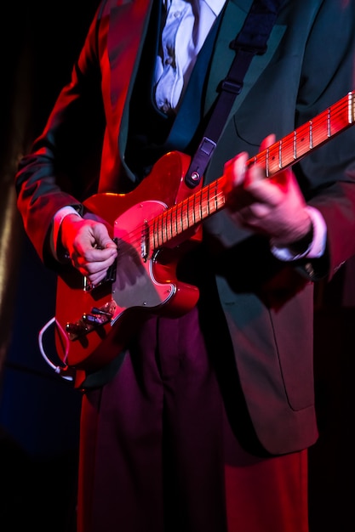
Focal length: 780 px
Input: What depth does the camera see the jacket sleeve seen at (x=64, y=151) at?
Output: 1.47 m.
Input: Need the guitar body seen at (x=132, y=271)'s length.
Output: 0.35 m.
